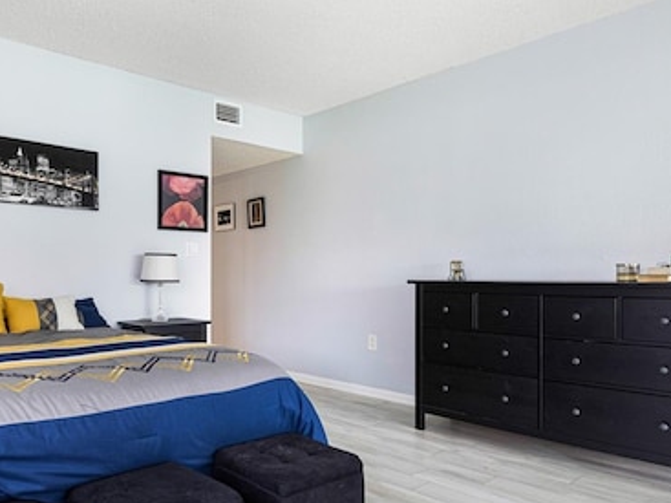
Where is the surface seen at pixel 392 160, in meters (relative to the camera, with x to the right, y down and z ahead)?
(0.42, -0.73, 4.63)

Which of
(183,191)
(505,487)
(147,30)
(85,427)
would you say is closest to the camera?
(85,427)

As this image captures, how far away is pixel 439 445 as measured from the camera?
337cm

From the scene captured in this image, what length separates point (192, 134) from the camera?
4432mm

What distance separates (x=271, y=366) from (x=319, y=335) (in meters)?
2.81

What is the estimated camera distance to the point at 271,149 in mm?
5069

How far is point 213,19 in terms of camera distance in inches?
128

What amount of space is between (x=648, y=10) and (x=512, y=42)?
0.72 meters

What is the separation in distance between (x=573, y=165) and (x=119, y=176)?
3.07 meters

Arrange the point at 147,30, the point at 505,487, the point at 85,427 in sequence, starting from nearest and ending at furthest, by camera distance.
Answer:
the point at 85,427
the point at 505,487
the point at 147,30

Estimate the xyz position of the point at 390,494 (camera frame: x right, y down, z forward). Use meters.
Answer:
(0.24, 1.13, 2.54)

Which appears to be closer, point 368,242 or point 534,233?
point 534,233

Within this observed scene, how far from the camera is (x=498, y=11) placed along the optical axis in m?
3.43

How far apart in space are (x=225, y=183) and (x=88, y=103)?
2.44 meters

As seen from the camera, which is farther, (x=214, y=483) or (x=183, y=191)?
(x=183, y=191)

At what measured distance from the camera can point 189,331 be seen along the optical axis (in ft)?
12.6

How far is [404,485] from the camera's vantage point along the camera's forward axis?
2.67 meters

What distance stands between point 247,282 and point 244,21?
9.99 feet

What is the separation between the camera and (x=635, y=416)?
290 centimetres

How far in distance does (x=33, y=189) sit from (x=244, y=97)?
1981 mm

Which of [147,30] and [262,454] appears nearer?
[262,454]

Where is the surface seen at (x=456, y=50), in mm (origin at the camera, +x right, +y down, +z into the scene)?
(768, -1336, 3946)

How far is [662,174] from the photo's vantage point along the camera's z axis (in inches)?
134
